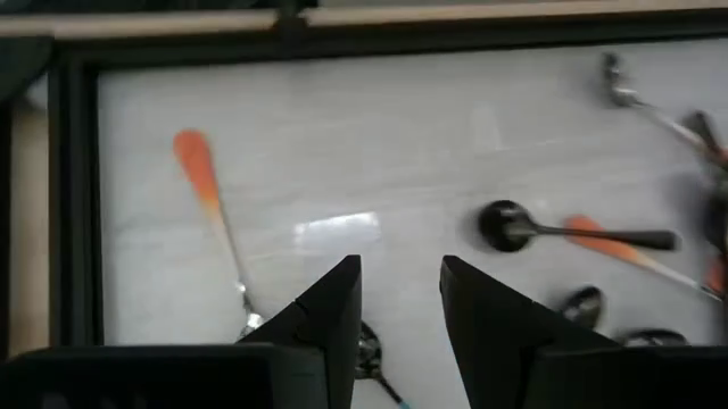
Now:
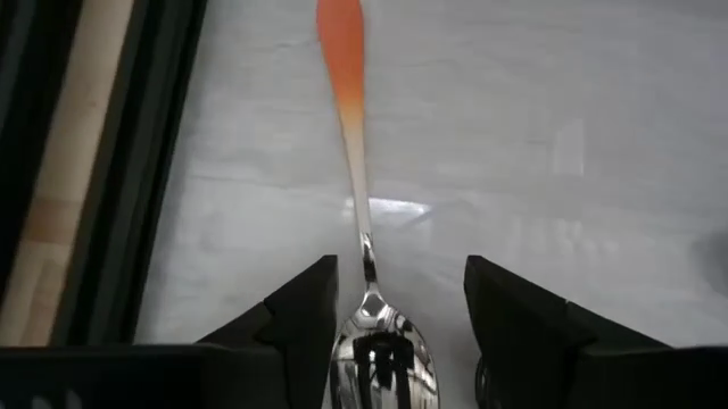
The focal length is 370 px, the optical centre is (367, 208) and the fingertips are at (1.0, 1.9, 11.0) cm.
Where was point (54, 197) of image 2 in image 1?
[25, 314]
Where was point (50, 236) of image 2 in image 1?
[29, 342]
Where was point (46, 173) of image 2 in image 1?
[14, 300]
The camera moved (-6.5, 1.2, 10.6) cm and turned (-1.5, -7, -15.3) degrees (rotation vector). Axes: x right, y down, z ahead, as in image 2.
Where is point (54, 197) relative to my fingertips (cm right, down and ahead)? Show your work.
Match in image 1: (25, 314)
Lens distortion: small
Corrected for the turn = (25, 314) rotated by (1.5, 7, 15.3) degrees = (89, 215)
Parallax in x = 89 - 54 = 35 px
Pixels from centre = 89 - 367 = -278 px
Depth = (focal length * move right - pixels from centre * move ahead) / parallax = (370 * (-6.5) - (-278) * 10.6) / 35 = (-2405 - (-2946.8)) / 35 = 541.8 / 35 = 15.5 cm
Right of the camera: about -13.3 cm
Down from the camera: about -0.5 cm
Offset = (right, down, depth) - fingertips = (-13.3, -0.5, 15.5) - (1.0, 1.9, 11.0) = (-14.3, -2.4, 4.5) cm
Between the fingers? no
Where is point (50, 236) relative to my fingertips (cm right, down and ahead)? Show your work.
Match in image 1: (29, 342)
Lens distortion: small
Corrected for the turn = (29, 342) rotated by (1.5, 7, 15.3) degrees = (86, 240)
Parallax in x = 86 - 50 = 36 px
Pixels from centre = 86 - 367 = -281 px
Depth = (focal length * move right - pixels from centre * move ahead) / parallax = (370 * (-6.5) - (-281) * 10.6) / 36 = (-2405 - (-2978.6)) / 36 = 573.6 / 36 = 15.9 cm
Right of the camera: about -13.8 cm
Down from the camera: about 1.3 cm
Offset = (right, down, depth) - fingertips = (-13.8, 1.3, 15.9) - (1.0, 1.9, 11.0) = (-14.8, -0.6, 4.9) cm
Between the fingers? no
